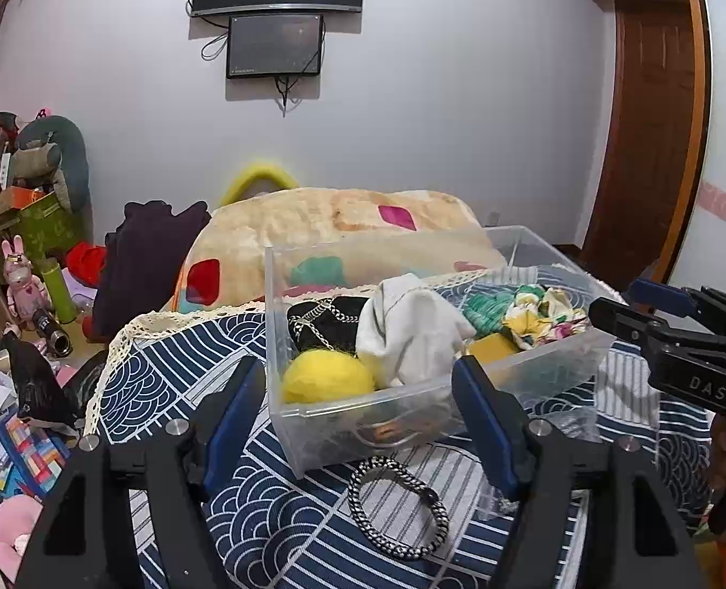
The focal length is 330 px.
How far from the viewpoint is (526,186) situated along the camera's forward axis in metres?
1.72

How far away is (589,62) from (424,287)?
7.576ft

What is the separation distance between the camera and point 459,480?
0.17m

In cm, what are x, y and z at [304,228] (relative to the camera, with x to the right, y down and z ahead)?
(-12.0, -13.4, 66.2)

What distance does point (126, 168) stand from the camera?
1155 mm

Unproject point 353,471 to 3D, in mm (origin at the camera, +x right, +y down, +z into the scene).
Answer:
(-6, 110, 183)

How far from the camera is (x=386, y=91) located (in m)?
1.28

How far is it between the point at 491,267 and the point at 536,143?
1.73m

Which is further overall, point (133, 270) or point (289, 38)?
point (289, 38)

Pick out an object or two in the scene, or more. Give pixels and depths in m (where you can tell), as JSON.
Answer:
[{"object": "braided band", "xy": [397, 507]}, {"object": "bedspread", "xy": [279, 521], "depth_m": 0.154}, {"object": "clear bin", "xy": [548, 360]}]

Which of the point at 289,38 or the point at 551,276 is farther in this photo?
the point at 289,38

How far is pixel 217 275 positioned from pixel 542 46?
1.96 meters

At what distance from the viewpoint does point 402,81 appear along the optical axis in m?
1.26

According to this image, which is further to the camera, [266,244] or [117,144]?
[117,144]

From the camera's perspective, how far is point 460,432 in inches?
7.90

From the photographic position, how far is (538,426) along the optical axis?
70 mm

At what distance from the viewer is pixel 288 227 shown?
660 mm

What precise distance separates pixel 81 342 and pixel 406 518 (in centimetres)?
79.5
